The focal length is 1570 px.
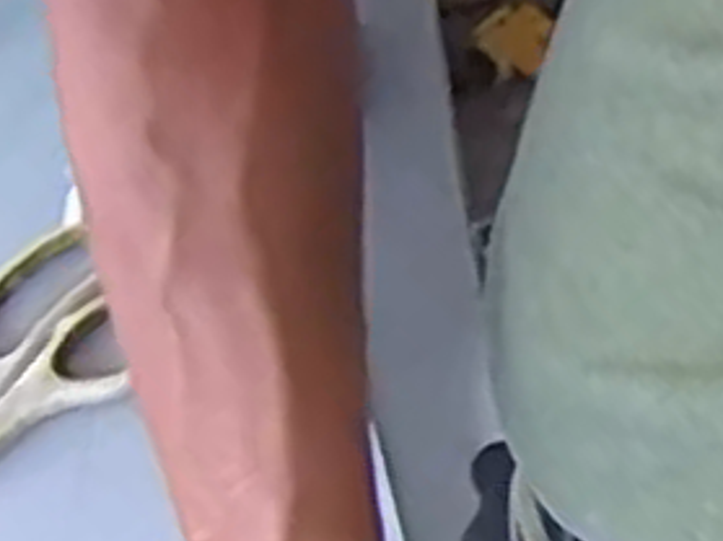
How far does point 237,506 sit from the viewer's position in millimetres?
345

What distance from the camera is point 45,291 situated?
1.910 ft

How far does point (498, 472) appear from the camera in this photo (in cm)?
39.6

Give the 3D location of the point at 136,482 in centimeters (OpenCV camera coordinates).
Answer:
(-7.8, 7.3, 53.8)

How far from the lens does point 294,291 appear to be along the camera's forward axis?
34.5 cm

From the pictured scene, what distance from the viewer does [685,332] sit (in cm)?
29.3

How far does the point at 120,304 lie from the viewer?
0.362 metres

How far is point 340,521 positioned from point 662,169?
105 millimetres

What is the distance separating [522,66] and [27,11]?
971 mm

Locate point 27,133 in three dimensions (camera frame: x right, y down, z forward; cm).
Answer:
(-13.4, -5.5, 63.4)

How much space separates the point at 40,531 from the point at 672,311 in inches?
12.02

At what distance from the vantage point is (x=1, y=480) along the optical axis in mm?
547

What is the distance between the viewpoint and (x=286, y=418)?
1.118 feet

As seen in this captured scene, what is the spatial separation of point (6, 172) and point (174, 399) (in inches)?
11.39

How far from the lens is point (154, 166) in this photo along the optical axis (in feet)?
1.107

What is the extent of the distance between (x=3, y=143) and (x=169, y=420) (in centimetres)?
30.0

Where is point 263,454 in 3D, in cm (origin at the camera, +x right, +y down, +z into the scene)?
(-2.1, 4.0, 34.0)
